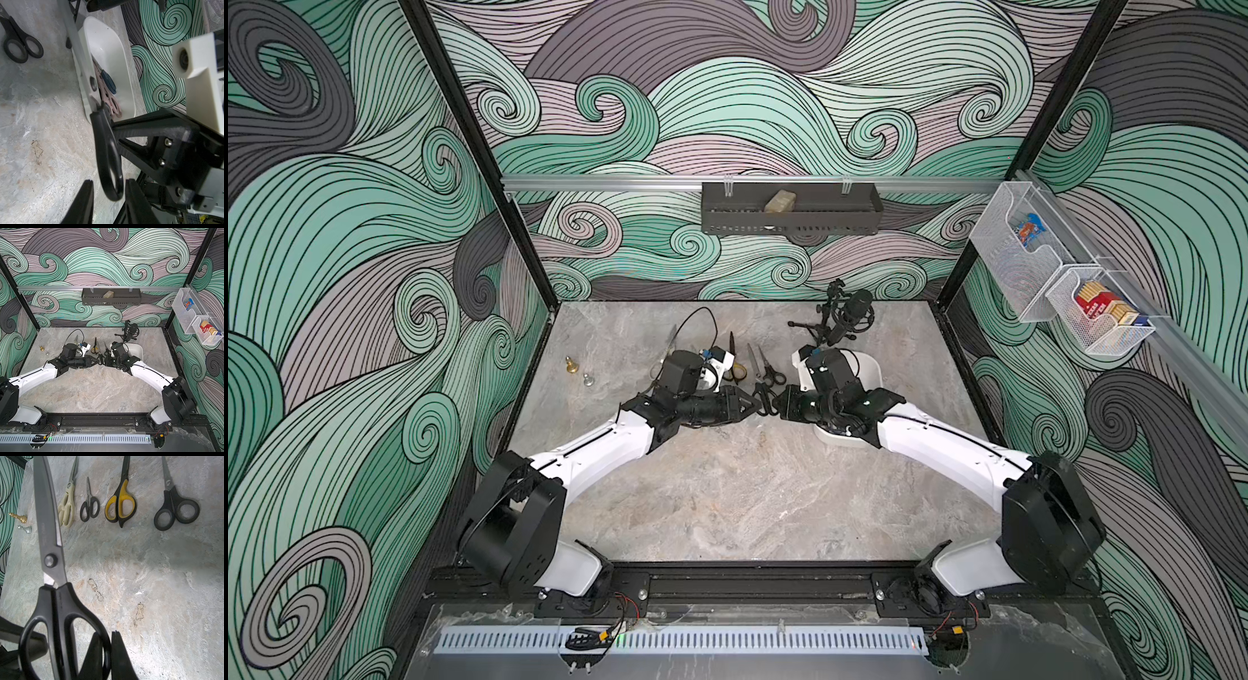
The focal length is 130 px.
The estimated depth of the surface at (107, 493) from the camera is 27.7 centimetres.
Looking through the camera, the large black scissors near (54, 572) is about 9.3 centimetres away.
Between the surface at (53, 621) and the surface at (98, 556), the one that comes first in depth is the surface at (53, 621).
